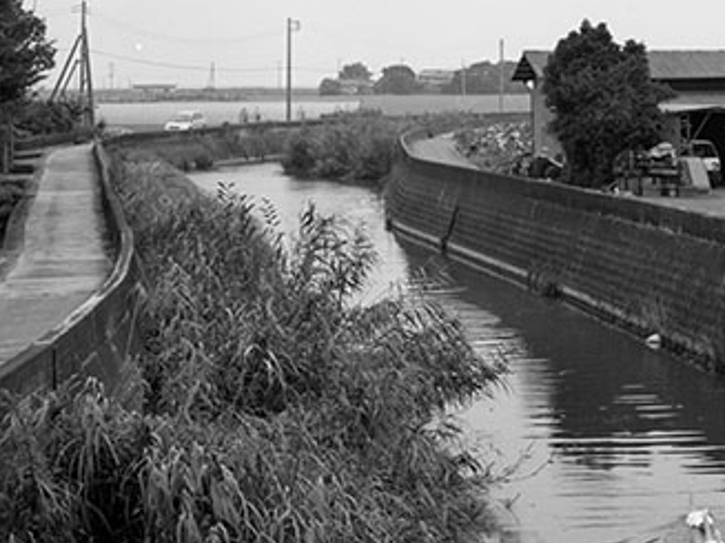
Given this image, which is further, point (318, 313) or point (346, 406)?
point (318, 313)

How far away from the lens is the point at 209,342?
17823mm

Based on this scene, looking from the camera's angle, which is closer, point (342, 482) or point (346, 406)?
point (342, 482)

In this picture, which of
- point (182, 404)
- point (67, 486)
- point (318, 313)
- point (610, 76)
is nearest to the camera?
point (67, 486)

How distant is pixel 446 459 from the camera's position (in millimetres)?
17884

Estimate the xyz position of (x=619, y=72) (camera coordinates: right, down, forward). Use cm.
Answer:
(794, -616, 5186)

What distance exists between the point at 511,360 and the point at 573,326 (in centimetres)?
491

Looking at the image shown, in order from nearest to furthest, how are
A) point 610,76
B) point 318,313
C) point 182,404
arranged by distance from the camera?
point 182,404, point 318,313, point 610,76

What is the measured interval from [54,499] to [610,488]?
30.9 ft

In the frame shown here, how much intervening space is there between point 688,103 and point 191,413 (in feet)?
154

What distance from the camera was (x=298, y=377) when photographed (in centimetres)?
1732

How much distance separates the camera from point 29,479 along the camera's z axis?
1244cm

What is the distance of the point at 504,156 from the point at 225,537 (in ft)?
180

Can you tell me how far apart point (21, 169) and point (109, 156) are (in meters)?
2.90

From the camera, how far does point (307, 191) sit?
75291 mm

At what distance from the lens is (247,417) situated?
623 inches

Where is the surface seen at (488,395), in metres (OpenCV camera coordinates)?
(1.83, 1.79, 24.57)

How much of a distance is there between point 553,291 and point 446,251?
10641mm

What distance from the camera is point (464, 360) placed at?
73.1ft

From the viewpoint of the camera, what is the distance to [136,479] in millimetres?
12779

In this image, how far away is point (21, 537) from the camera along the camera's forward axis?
1212 centimetres

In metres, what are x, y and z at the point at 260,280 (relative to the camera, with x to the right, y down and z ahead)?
(-1.24, 0.10, 21.37)
